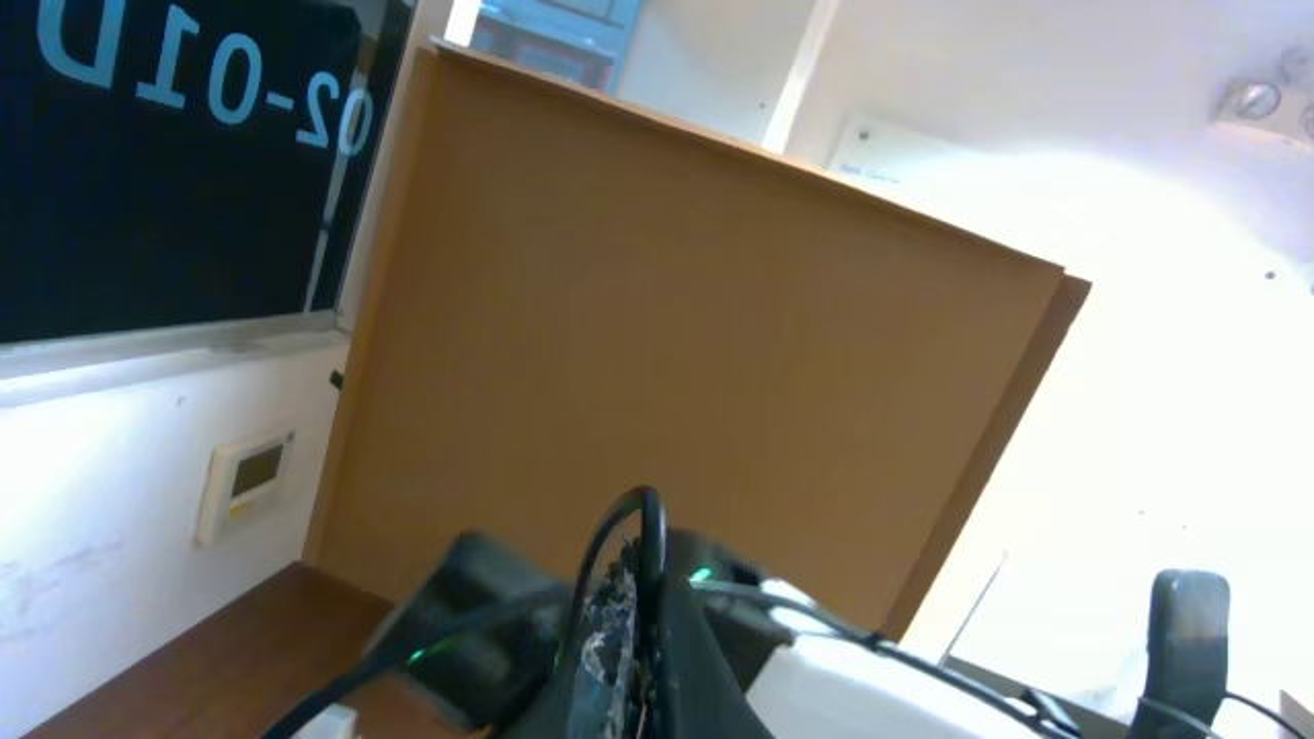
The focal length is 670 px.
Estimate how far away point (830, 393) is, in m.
0.833
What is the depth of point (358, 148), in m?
0.881
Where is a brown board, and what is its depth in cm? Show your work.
Pixel: (664, 317)
Opposite edges: (363, 305), (974, 499)
Apparent size = √((974 − 363)² + (499 − 305)²) = 641 px
Real size ≈ 84.9 cm
Depth = focal length × real size / apparent size = 670 × 84.9 / 641 = 88.7 cm
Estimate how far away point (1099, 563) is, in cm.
236.6
